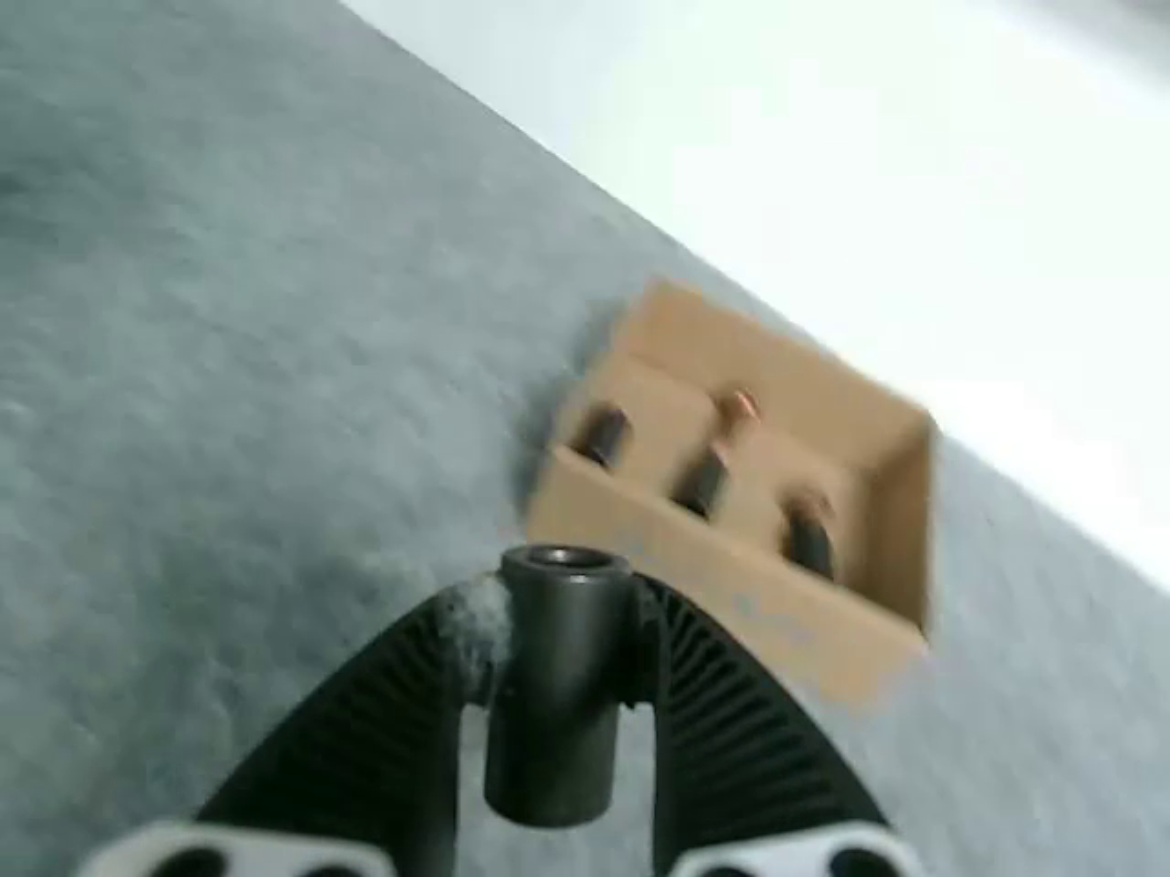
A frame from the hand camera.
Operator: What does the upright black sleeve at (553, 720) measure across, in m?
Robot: Around 0.016 m across.
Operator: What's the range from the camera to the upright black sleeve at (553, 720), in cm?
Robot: About 10.9 cm.
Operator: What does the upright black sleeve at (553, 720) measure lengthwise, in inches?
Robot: Maybe 1.5 in.
